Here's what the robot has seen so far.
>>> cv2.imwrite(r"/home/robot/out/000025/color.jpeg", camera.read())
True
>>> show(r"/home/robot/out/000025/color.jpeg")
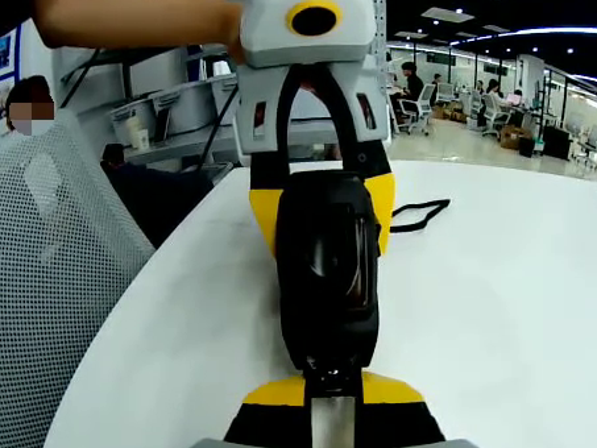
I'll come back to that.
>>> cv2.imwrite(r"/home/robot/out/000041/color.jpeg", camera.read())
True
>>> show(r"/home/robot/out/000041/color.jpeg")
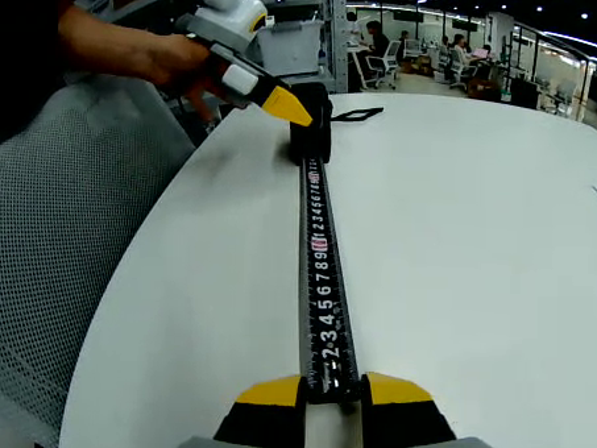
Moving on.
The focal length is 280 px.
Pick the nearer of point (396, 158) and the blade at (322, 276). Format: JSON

{"result": "blade at (322, 276)"}

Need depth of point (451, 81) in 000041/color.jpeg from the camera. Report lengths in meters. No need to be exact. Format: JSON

{"result_m": 4.15}

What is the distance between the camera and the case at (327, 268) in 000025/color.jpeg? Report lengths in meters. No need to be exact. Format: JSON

{"result_m": 0.11}

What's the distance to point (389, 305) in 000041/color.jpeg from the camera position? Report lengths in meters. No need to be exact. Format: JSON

{"result_m": 0.15}

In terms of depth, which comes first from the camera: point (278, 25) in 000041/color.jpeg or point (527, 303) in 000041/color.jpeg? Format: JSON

{"result": "point (527, 303) in 000041/color.jpeg"}

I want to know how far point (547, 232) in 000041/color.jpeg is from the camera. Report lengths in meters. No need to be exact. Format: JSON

{"result_m": 0.18}

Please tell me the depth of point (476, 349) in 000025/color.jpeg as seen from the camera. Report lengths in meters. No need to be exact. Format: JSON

{"result_m": 0.13}

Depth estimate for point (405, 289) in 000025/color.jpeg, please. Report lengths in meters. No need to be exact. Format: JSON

{"result_m": 0.18}

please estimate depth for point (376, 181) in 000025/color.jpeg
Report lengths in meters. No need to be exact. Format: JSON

{"result_m": 0.16}

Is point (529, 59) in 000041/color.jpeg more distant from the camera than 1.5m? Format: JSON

{"result": true}

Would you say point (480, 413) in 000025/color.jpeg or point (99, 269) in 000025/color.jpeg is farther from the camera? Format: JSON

{"result": "point (99, 269) in 000025/color.jpeg"}

